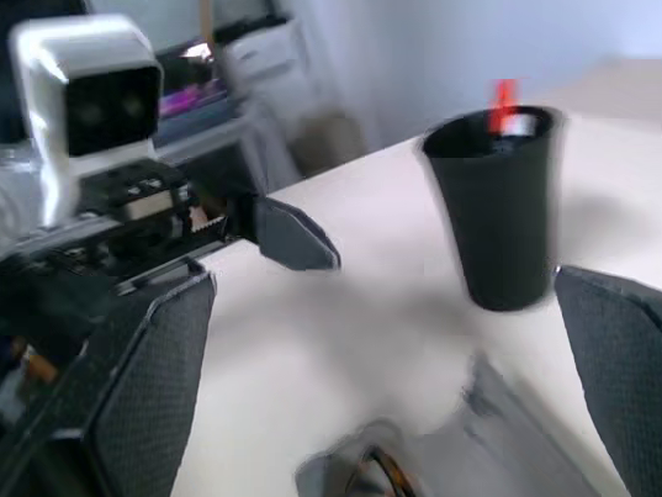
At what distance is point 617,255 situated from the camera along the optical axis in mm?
315

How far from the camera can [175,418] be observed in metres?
0.077

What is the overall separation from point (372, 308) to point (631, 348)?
11.08 inches

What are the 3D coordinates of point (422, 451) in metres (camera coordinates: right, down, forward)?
(0.046, 0.102, 0.240)

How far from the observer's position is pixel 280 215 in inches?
8.10

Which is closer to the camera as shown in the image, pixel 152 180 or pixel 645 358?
pixel 645 358

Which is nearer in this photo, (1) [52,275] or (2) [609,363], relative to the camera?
(2) [609,363]

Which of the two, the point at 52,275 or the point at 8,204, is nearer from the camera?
the point at 52,275

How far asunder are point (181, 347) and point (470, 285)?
270 millimetres

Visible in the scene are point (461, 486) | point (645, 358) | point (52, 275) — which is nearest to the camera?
point (645, 358)

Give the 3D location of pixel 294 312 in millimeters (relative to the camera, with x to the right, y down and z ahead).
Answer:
(-28, 50, 380)

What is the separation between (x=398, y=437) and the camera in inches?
9.82

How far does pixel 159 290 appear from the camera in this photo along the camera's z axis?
82 mm

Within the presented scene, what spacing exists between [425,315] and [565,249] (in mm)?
110

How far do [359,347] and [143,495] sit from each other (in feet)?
0.865

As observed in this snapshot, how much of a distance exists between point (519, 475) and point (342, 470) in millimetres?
82

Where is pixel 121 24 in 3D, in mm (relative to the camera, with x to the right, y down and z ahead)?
(-79, -85, 185)

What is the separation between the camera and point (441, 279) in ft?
1.175

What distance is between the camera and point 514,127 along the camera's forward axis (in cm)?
29.9

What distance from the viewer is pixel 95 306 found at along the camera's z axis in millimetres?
148

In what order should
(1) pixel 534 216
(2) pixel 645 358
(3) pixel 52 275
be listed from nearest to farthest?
(2) pixel 645 358 < (3) pixel 52 275 < (1) pixel 534 216

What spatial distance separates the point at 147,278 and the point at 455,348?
0.187 meters

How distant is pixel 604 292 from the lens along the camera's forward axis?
0.270 ft
